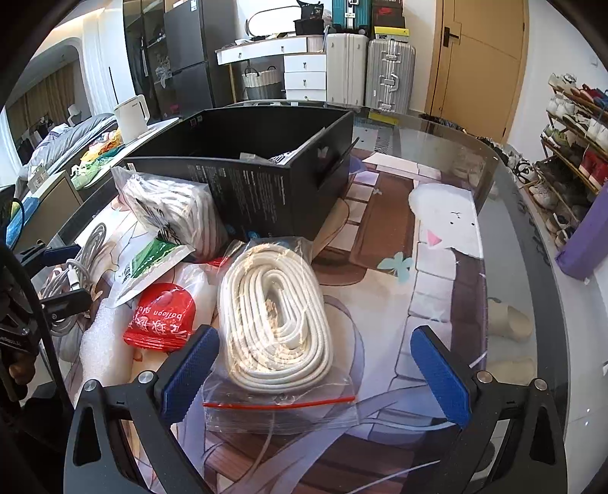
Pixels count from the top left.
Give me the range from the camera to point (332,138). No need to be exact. 14 centimeters
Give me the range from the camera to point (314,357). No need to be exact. 10 centimeters
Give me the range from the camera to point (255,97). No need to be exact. 163 centimeters
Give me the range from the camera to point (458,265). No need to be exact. 16 centimeters
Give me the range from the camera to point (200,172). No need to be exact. 12 centimeters
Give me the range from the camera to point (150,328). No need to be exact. 10 centimeters
